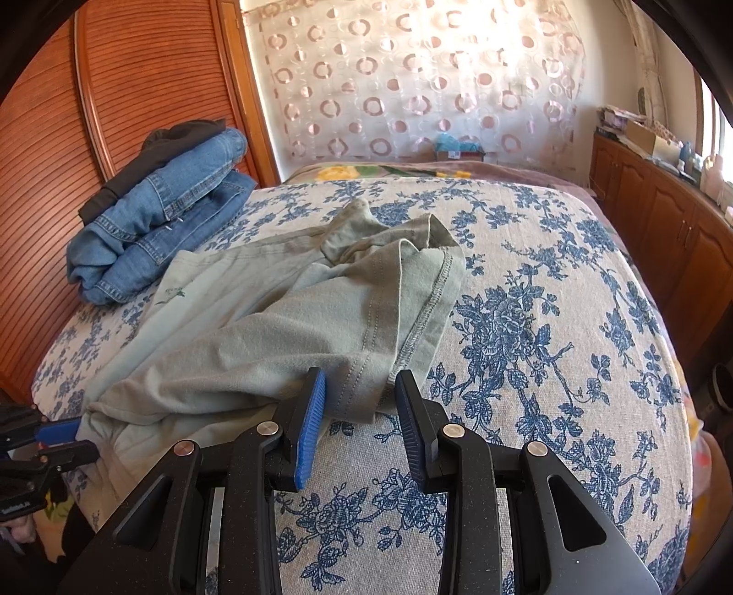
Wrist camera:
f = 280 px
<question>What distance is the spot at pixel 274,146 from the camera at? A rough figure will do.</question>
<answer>approximately 203cm</answer>
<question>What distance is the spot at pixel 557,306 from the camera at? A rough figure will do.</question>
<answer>approximately 16cm</answer>
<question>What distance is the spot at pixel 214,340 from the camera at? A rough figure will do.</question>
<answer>approximately 14cm</answer>
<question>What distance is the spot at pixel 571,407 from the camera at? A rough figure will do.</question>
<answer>approximately 11cm</answer>
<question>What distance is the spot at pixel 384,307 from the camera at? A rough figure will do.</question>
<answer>approximately 15cm</answer>
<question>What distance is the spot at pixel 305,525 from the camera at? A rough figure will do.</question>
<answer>approximately 9cm</answer>
